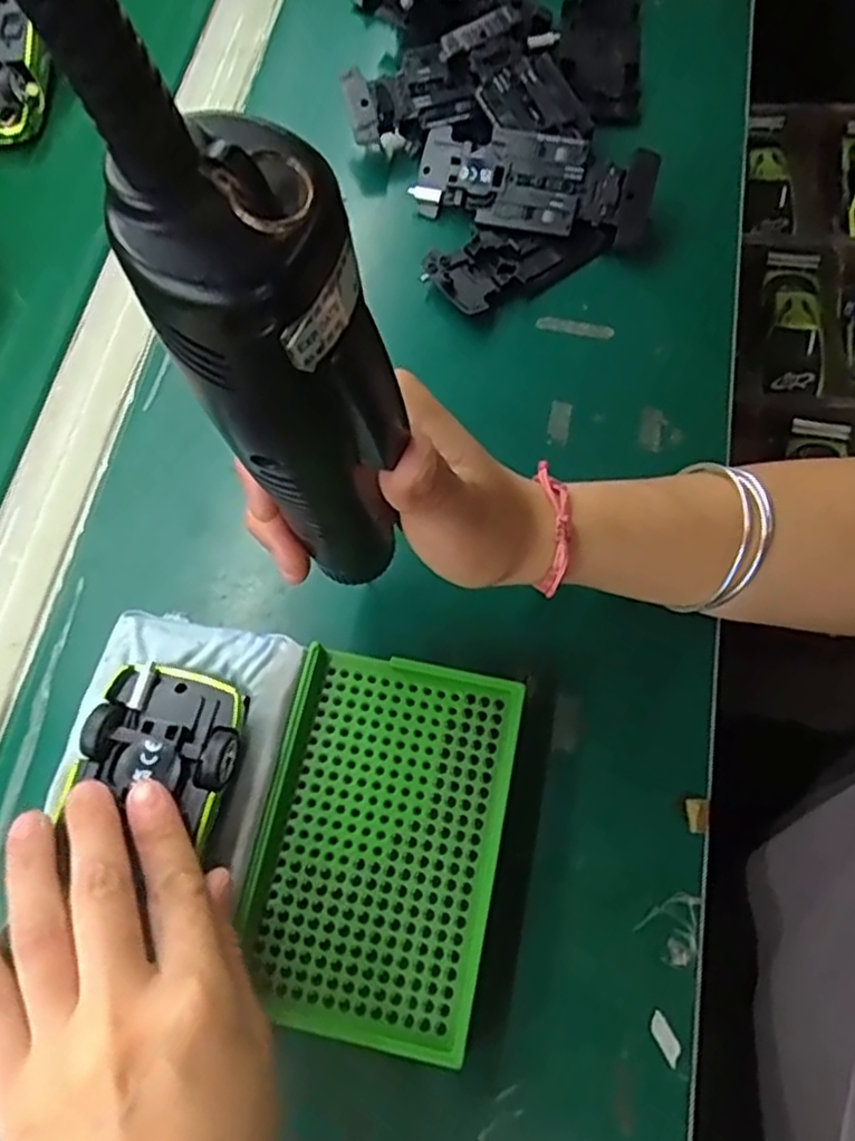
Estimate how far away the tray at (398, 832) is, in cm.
30.2
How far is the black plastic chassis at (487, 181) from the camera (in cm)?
41.9
